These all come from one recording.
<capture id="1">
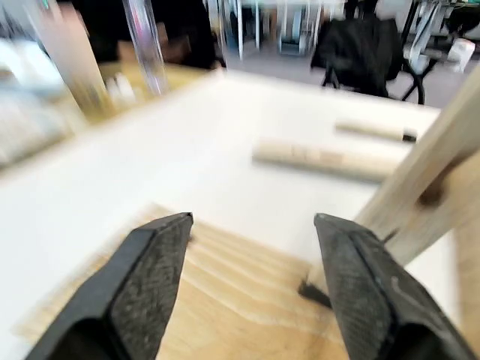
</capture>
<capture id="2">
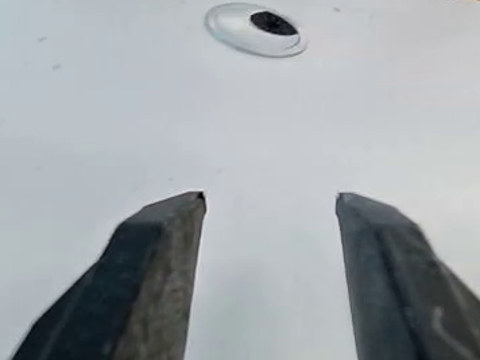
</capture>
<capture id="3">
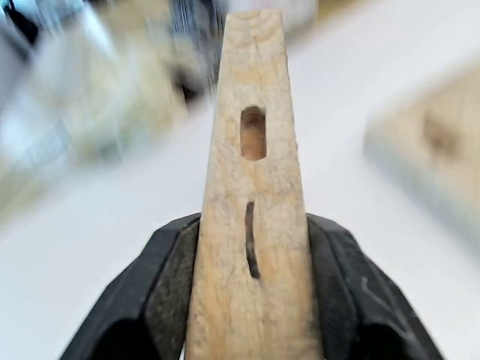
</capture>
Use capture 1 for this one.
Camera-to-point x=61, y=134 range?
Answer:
The camera is 38 cm from point x=61, y=134.
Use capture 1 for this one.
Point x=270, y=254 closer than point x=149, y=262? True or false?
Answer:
false
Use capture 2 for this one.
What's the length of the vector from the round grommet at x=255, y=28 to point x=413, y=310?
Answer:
~22 cm
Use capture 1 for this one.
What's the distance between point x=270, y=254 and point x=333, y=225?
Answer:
Roughly 13 cm.
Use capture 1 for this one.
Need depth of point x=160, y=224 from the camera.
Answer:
The camera is 8 cm from point x=160, y=224.
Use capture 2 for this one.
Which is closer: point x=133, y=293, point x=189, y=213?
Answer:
It looks like point x=133, y=293 is nearer.
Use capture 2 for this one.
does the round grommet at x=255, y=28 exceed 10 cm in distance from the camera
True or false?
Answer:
true
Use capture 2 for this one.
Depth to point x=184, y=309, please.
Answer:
Looks like 8 cm.
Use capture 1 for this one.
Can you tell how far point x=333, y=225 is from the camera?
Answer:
Looks like 8 cm.
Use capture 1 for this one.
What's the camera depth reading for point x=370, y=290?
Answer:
Estimated at 6 cm.
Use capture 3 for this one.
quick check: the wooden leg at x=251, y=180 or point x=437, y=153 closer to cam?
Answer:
Looks like the wooden leg at x=251, y=180.
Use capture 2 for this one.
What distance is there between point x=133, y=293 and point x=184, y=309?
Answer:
2 cm
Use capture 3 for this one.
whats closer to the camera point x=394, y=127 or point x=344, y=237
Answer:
It's point x=344, y=237.
